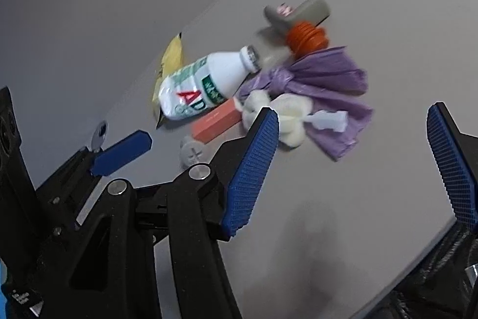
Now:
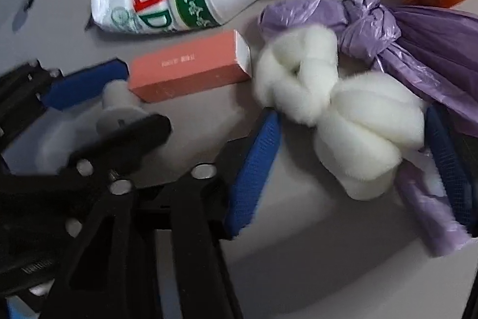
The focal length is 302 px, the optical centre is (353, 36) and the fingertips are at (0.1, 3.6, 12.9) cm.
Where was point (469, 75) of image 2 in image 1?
[323, 79]
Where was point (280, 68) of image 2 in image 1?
[248, 112]
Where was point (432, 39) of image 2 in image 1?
[305, 72]
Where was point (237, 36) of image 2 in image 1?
[236, 101]
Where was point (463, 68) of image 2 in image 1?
[320, 77]
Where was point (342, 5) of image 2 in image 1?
[268, 75]
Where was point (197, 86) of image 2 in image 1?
[225, 128]
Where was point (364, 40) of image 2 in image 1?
[277, 85]
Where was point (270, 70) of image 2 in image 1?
[245, 114]
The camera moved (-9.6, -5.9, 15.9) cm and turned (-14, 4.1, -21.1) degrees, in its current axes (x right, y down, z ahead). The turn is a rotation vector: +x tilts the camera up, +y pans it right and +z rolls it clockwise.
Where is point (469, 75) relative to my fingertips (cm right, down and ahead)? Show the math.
Match in image 1: (323, 79)
Lens distortion: small
With the camera's turn undone = (323, 79) rotated by (14, -4.1, 21.1) degrees = (301, -11)
Disparity in x = 301 − 469 = -168 px
Pixels from centre = 301 − 353 = -52 px
Depth = (focal length × move right − pixels from centre × move ahead) / disparity = (302 × (-9.6) − (-52) × 15.9) / (-168) = (-2899.2 − (-826.8)) / (-168) = -2072.4 / (-168) = 12.3 cm
Right of the camera ≈ 5.0 cm
Down from the camera ≈ 1.7 cm
From the fingertips = (right, down, depth) − fingertips = (5.0, 1.7, 12.3) − (0.1, 3.6, 12.9) = (4.9, -1.9, -0.6) cm
Between the fingers? no
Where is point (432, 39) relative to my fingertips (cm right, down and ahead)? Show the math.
Match in image 1: (305, 72)
Lens distortion: small
With the camera's turn undone = (305, 72) rotated by (14, -4.1, 21.1) degrees = (286, -25)
Disparity in x = 286 − 432 = -146 px
Pixels from centre = 286 − 353 = -67 px
Depth = (focal length × move right − pixels from centre × move ahead) / disparity = (302 × (-9.6) − (-67) × 15.9) / (-146) = (-2899.2 − (-1065.3)) / (-146) = -1833.9 / (-146) = 12.6 cm
Right of the camera = (x − centre x) × depth / focal length = (432 − 353) × 12.6 / 302 = 3.3 cm
Down from the camera = (y − centre y) × depth / focal length = (39 − 36) × 12.6 / 302 = 0.1 cm
From the fingertips = (right, down, depth) − fingertips = (3.3, 0.1, 12.6) − (0.1, 3.6, 12.9) = (3.2, -3.5, -0.3) cm
Between the fingers? no
